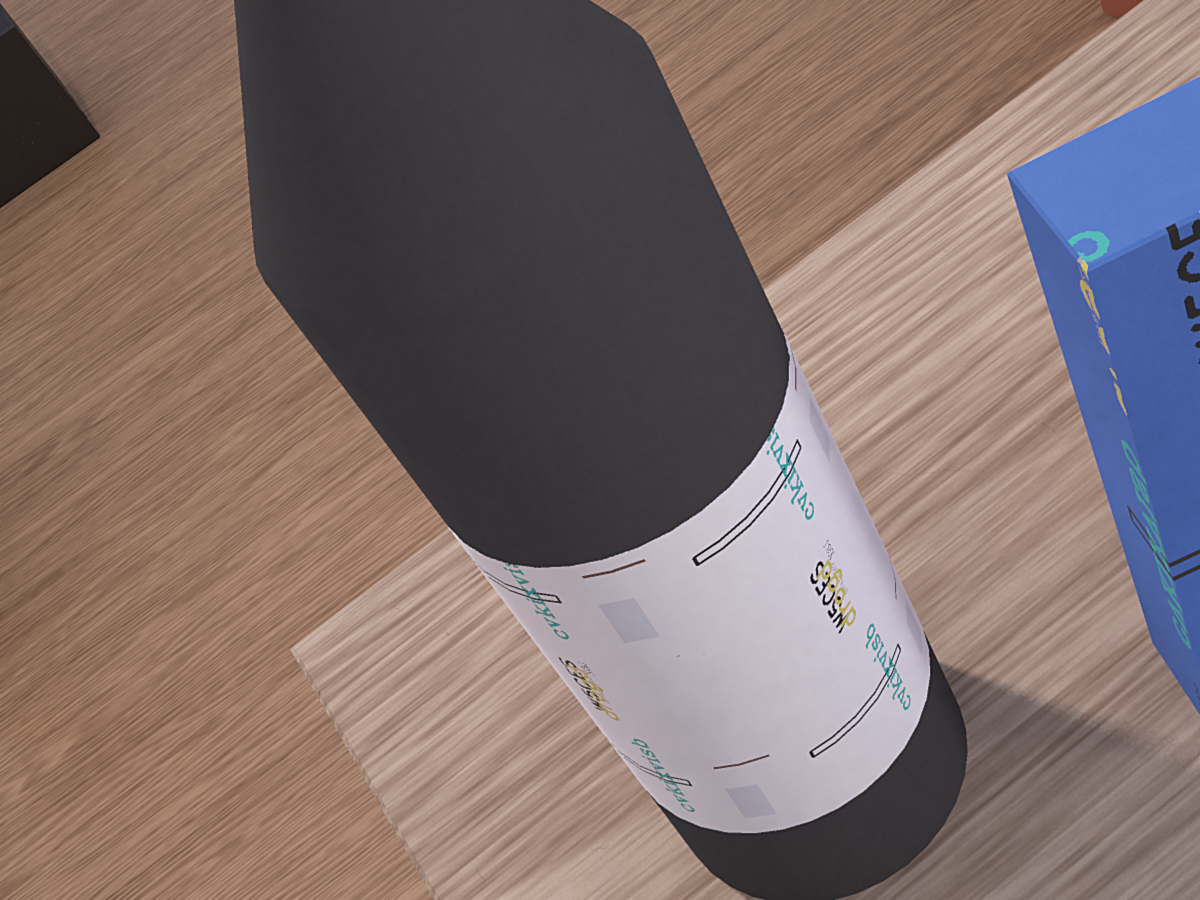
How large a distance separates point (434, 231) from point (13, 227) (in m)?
2.372

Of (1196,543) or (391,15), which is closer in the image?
(391,15)

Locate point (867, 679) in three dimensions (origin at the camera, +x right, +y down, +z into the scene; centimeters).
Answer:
(6.5, 5.6, 39.5)

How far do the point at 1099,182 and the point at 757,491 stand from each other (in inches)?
3.66

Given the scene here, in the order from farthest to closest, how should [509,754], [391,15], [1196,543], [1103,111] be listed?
[1103,111] → [509,754] → [1196,543] → [391,15]

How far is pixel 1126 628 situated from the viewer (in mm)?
459

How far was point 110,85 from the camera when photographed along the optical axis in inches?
105.38

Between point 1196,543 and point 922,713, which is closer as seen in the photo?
point 1196,543

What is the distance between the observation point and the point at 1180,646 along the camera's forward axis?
41.0 cm

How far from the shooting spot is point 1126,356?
32.7 centimetres

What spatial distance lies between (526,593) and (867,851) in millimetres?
133

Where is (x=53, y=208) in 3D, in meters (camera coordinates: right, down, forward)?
(-0.826, -0.365, 2.461)

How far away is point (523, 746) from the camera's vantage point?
0.521 meters

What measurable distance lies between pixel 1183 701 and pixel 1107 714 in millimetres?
20

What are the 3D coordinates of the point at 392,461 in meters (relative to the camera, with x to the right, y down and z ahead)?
(-0.220, 0.012, 1.726)

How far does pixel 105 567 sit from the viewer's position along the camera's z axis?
1810mm

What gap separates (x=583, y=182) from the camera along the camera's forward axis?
0.288m

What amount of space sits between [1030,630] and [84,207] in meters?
2.182

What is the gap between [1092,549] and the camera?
481 mm

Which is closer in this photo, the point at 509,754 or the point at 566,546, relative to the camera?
the point at 566,546

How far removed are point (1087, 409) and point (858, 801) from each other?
11.5cm

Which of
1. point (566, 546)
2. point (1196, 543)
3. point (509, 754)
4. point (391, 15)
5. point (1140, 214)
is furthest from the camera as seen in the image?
point (509, 754)

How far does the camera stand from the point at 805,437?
358mm
